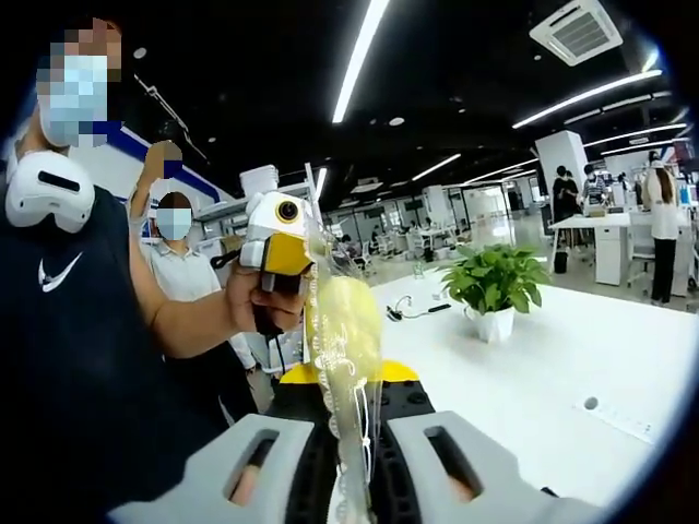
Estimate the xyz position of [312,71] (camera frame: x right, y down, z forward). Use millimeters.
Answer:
(-374, -1821, 1691)

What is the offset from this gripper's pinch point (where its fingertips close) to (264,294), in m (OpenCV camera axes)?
(-0.110, -0.013, 0.120)

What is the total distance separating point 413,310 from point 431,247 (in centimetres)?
480.9

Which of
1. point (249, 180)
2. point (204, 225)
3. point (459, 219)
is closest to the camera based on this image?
point (249, 180)

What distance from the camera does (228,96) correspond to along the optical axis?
1.654 metres

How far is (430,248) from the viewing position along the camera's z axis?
5586 mm

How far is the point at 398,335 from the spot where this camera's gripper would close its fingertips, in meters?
0.859

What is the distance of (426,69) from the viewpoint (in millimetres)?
1831

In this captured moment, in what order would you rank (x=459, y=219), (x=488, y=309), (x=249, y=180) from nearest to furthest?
(x=488, y=309) → (x=249, y=180) → (x=459, y=219)

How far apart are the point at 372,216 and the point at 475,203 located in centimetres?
269.2

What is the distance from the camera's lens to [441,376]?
1.879 feet

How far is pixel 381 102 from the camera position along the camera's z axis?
249.4cm

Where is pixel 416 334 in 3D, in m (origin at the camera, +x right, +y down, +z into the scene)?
(0.269, 0.318, 0.881)

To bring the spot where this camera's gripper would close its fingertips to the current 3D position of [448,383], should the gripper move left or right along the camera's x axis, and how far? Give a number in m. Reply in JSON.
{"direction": "right", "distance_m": 0.260}

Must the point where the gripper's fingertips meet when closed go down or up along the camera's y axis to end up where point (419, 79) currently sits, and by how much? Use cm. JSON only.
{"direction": "up", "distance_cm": 215.9}

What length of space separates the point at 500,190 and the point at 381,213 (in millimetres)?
3265

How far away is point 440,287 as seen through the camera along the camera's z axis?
135.4 centimetres

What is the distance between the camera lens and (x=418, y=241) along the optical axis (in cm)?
576.4

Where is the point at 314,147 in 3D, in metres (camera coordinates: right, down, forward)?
(-0.602, -1.778, 3.419)

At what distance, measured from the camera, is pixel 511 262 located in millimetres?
560

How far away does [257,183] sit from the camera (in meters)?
2.308

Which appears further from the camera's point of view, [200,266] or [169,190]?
[169,190]

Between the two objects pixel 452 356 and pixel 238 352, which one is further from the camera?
pixel 238 352

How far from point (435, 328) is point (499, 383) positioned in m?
0.445

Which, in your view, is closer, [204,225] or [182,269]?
[182,269]

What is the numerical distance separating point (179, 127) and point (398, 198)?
16.858 ft

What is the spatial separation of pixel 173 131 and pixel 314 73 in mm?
1642
